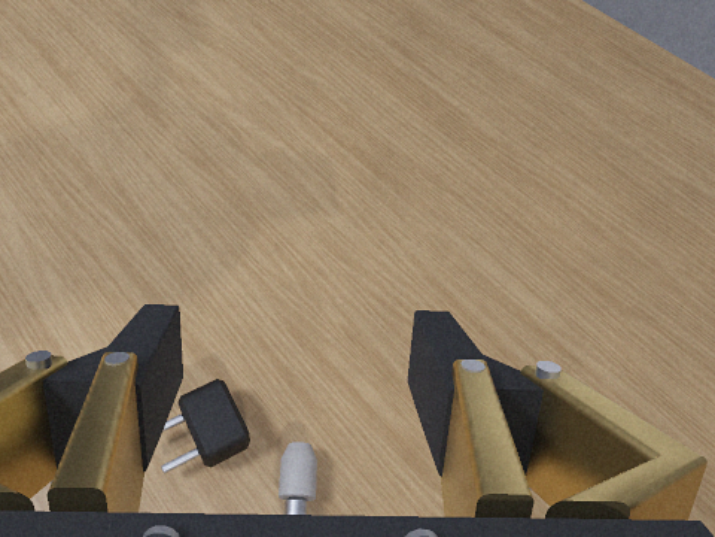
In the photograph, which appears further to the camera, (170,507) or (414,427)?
(414,427)

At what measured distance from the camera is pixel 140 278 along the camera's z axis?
1.064 ft

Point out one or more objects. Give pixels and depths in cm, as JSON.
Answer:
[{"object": "charger", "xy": [210, 425], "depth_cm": 26.0}, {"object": "plug", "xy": [298, 478], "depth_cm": 26.1}]

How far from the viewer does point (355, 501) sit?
27.6 cm

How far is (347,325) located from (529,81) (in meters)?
0.283

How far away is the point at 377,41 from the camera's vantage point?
48.0cm

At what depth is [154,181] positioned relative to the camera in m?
0.365

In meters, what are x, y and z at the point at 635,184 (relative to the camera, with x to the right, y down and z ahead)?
(0.203, -0.062, 0.427)

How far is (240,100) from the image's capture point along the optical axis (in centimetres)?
41.8

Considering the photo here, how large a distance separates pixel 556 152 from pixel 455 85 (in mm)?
97

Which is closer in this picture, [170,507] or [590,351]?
[170,507]

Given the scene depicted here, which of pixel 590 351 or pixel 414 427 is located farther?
pixel 590 351

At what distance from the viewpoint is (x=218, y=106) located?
0.411m

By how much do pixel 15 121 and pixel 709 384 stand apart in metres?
0.480

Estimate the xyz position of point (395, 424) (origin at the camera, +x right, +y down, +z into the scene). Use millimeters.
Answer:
(20, 83, 301)

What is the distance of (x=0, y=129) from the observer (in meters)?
0.370

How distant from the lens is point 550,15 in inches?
21.05

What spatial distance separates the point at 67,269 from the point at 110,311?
4.1 centimetres
